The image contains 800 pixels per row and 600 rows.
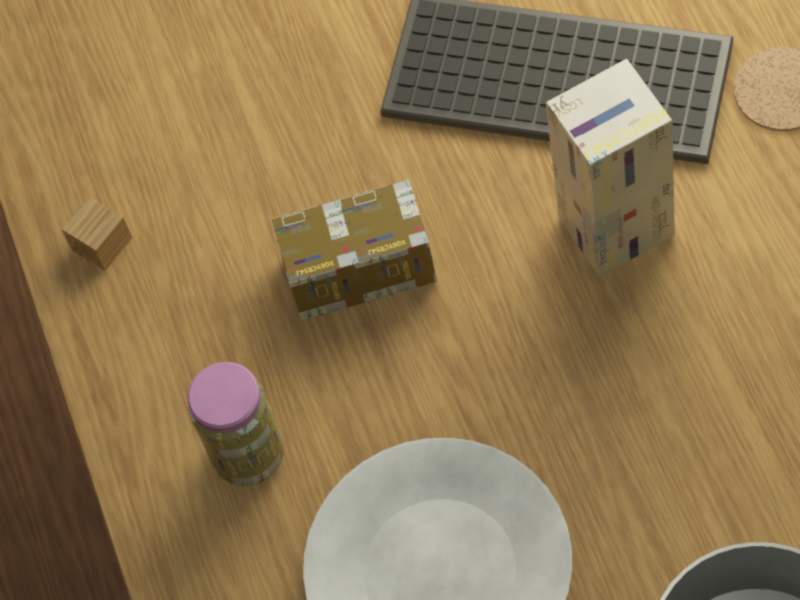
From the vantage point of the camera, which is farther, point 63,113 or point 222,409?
point 63,113

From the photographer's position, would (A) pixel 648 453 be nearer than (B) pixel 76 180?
Yes

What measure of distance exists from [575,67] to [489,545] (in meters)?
0.462

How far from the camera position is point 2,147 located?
7.264 feet

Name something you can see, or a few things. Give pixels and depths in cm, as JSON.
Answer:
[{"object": "box", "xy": [613, 166], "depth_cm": 193.1}, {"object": "block", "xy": [97, 233], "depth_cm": 211.4}]

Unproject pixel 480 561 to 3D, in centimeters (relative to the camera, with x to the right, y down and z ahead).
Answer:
(6.7, 21.6, 197.3)

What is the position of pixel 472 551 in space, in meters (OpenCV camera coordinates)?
(0.060, 0.209, 1.977)

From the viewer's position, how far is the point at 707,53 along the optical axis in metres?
2.154

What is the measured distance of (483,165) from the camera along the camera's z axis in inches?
84.53

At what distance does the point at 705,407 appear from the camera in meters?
2.016

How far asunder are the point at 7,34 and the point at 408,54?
1.283ft

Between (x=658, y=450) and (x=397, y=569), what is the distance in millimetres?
241

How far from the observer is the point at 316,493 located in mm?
2021

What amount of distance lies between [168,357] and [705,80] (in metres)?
0.540

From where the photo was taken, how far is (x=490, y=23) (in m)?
2.194

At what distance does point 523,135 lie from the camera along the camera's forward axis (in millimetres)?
2150

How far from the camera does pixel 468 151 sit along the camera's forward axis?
215.5 cm

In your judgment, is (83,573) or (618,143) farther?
(83,573)
